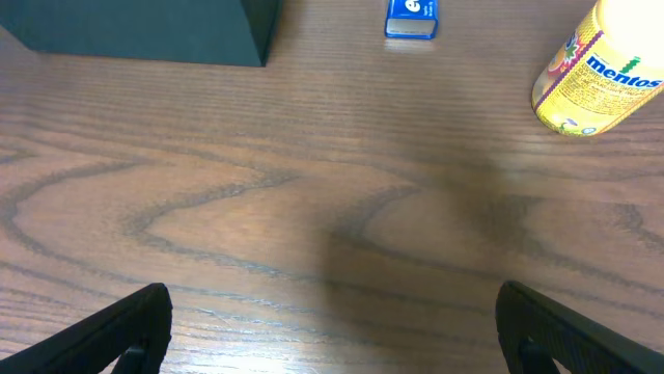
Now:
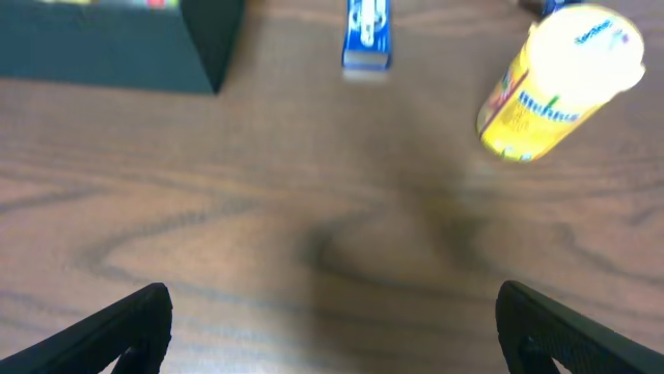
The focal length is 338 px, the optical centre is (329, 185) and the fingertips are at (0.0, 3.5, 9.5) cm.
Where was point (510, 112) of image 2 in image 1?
[575, 80]
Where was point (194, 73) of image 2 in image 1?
[243, 44]
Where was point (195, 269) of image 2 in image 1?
[235, 241]
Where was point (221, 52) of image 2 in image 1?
[267, 23]
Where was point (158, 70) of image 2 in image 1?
[205, 41]
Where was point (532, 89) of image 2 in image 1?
[604, 52]
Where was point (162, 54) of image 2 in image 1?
[210, 24]
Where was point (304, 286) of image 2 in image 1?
[341, 260]
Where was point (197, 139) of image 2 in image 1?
[240, 112]
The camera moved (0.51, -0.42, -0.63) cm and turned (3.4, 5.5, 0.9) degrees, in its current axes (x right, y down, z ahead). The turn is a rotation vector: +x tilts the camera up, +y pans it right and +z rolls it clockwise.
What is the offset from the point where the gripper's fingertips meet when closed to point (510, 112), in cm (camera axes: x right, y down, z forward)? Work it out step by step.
In image 1: (575, 80)
Lens distortion: small
With the camera's turn undone = (575, 80) rotated by (-3.4, -5.5, -0.9) degrees = (524, 104)
Parallax in x = 524 - 510 = 14 px
Pixels from centre = 524 - 329 = 195 px
Depth = (focal length * move right - pixels from centre * move ahead) / parallax = (338 * 0.51 - 195 * (-0.63)) / 14 = (172.38 - (-122.85)) / 14 = 295.23 / 14 = 21.1 cm
Right of the camera ≈ 11.5 cm
Down from the camera ≈ -4.6 cm
Offset = (right, down, depth) - fingertips = (11.5, -4.6, 21.1) - (0.0, 3.5, 9.5) = (11.5, -8.1, 11.6) cm
Between the fingers? no
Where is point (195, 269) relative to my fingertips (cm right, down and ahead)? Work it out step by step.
In image 1: (235, 241)
Lens distortion: small
With the camera's turn undone = (235, 241) rotated by (-3.4, -5.5, -0.9) degrees = (199, 266)
Parallax in x = 199 - 195 = 4 px, too small to triangulate
Depth ≈ 20.9 cm
Right of the camera = (x - centre x) * depth / focal length = (195 - 329) * 20.9 / 338 = -8.3 cm
Down from the camera = (y - centre y) * depth / focal length = (269 - 185) * 20.9 / 338 = 5.2 cm
Offset = (right, down, depth) - fingertips = (-8.3, 5.2, 20.9) - (0.0, 3.5, 9.5) = (-8.3, 1.7, 11.4) cm
Between the fingers? no
